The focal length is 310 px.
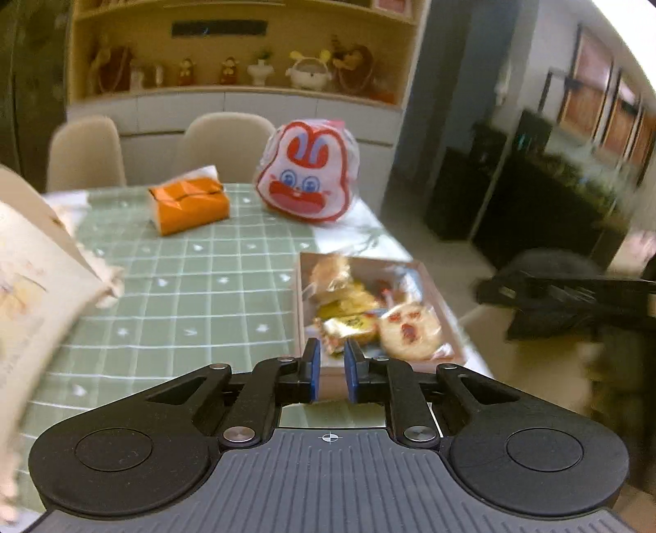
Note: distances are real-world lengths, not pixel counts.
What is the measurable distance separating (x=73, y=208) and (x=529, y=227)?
2.415 metres

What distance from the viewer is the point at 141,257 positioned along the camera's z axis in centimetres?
47.6

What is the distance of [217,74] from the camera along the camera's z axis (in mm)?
1275

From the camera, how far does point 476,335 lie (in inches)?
29.19

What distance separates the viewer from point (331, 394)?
1.094 feet

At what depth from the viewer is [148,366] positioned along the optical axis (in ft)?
1.059

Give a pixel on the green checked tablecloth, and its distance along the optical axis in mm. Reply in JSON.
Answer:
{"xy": [184, 295], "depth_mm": 428}

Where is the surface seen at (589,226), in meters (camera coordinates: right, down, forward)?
(1.551, -0.265, 1.327)

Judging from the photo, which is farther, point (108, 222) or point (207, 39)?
point (207, 39)

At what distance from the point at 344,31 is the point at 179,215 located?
142.9cm

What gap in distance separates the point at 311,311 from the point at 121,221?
0.484m

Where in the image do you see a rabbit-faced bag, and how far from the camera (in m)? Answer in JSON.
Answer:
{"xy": [307, 176], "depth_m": 0.597}

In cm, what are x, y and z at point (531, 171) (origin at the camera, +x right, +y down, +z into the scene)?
(140.5, -69.4, 171.0)

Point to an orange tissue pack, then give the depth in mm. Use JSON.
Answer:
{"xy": [189, 203], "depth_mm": 537}

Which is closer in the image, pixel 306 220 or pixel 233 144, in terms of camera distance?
pixel 306 220

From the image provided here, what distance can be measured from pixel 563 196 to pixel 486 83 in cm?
136.5

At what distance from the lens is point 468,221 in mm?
2354

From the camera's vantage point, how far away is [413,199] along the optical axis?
2963mm

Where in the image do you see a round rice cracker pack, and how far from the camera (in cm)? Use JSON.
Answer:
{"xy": [410, 330], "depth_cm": 36.4}

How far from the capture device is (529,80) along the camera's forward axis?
5.179 feet
